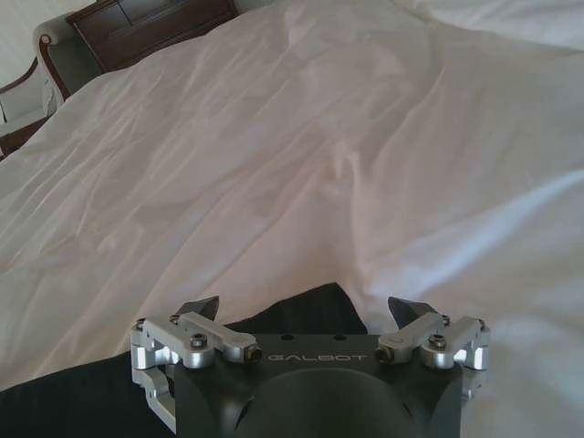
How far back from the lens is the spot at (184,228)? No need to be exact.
The spot at (184,228) sits about 0.42 metres away.
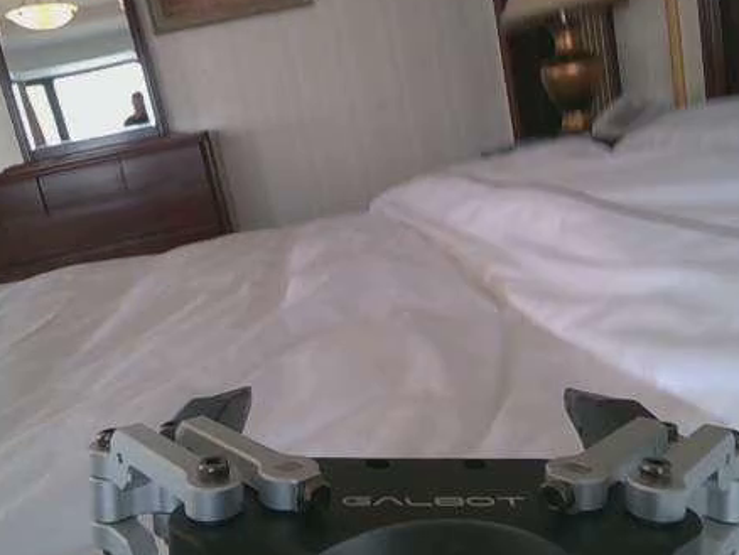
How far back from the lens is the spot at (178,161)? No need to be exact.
The spot at (178,161) sits about 2.90 metres away.
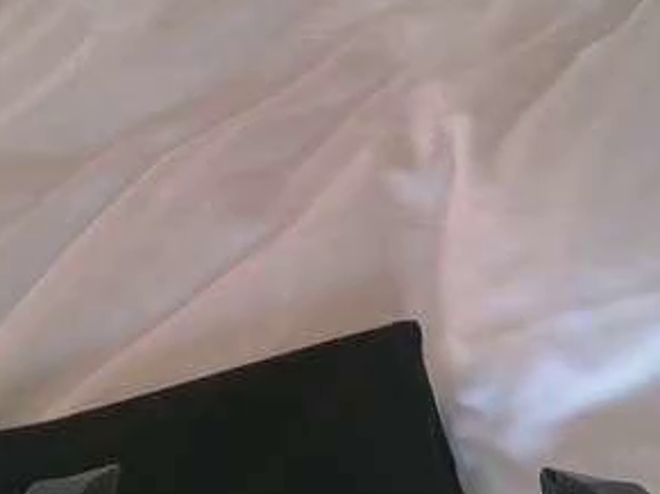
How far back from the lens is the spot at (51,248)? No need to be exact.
The spot at (51,248) sits about 0.45 metres away.
